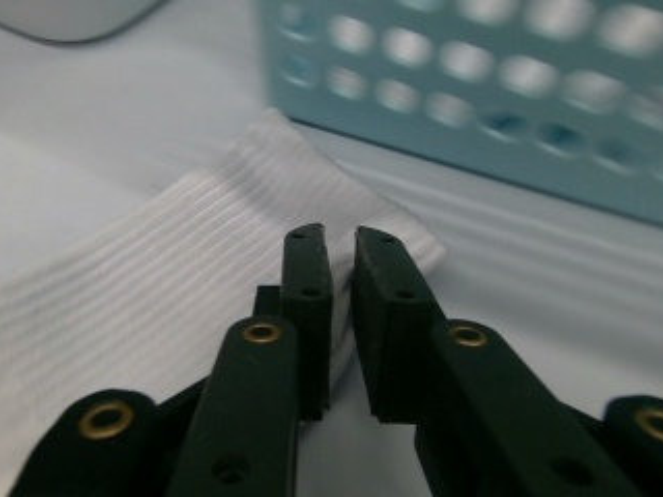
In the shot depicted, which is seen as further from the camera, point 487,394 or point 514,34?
point 514,34

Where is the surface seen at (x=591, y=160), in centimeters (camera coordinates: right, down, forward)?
(6.8, -2.3, 12.3)

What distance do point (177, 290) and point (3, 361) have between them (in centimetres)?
3.8

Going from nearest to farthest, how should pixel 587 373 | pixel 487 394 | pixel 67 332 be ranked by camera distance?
pixel 487 394 < pixel 67 332 < pixel 587 373

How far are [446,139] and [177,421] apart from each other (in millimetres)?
107

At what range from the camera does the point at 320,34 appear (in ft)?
0.39

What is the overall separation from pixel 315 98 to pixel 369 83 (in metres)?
0.02

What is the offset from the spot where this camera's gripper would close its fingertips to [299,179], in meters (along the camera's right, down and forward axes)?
(-0.010, -0.025, 0.010)

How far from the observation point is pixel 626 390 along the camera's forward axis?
0.11 m

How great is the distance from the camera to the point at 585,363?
0.371ft

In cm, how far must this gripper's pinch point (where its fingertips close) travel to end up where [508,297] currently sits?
4.6

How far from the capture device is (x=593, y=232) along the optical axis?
0.13 m

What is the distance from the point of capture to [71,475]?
0.152 ft

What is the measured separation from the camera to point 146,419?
0.179 feet

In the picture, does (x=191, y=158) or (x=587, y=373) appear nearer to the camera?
(x=587, y=373)

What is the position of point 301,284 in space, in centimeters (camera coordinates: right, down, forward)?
(-0.5, 0.6, 7.7)

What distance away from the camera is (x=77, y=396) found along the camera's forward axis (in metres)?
0.08

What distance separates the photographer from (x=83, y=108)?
152 millimetres

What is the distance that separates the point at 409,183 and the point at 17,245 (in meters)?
0.12

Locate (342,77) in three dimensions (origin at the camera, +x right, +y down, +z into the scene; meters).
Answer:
(0.003, -0.048, 0.128)

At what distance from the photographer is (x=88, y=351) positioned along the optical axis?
0.09 m

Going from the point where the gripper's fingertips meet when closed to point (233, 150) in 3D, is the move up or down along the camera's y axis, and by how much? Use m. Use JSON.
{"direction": "up", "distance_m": 0.038}

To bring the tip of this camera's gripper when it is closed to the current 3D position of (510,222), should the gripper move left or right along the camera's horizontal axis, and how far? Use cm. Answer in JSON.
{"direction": "right", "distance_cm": 5.1}

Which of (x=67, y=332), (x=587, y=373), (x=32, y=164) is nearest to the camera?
(x=67, y=332)

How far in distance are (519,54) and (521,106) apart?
15mm

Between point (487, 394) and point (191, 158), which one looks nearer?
point (487, 394)

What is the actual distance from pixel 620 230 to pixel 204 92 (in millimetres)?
141
